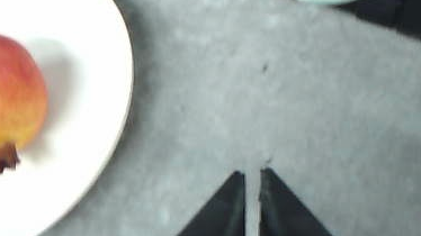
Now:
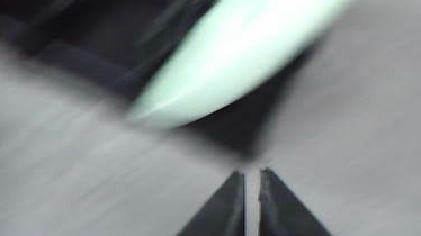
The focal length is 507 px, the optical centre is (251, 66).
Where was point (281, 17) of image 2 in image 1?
out of view
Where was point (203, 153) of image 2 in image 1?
[363, 29]
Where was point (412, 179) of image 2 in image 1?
out of view
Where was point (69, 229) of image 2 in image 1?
[240, 116]
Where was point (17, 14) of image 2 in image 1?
out of view
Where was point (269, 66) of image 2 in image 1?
out of view
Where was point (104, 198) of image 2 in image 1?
[268, 84]
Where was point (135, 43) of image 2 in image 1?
out of view
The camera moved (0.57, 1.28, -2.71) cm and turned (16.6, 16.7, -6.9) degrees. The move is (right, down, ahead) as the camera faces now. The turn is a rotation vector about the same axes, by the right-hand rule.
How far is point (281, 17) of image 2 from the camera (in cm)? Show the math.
Match in image 1: out of view, so can't triangulate
Depth ≈ 20.7 cm
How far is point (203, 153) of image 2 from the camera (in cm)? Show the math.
Match in image 1: (363, 29)
Lens distortion: small
Corrected for the turn = (363, 29) rotated by (-16.6, -16.7, 6.9) degrees = (208, 183)
Parallax in y = 183 − 153 = 30 px
Pixels from centre = 183 − 66 = 117 px
Depth = (focal length × move down − pixels from centre × move ahead) ÷ parallax = (507 × 1.28 − 117 × (-2.71)) ÷ 30 = (648.96 − (-317.07)) ÷ 30 = 966.03 ÷ 30 = 32.2 cm
